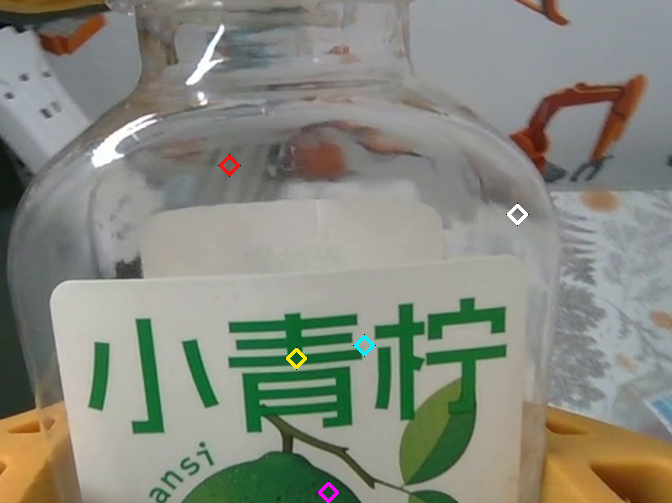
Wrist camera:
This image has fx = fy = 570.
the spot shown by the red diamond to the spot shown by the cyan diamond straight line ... 24 millimeters
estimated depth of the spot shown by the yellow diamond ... 61 millimeters
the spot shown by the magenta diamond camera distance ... 64 millimeters
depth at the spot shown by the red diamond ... 60 millimeters
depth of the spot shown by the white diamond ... 68 millimeters
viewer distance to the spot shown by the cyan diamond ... 62 millimeters
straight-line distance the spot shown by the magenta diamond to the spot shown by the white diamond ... 38 millimeters
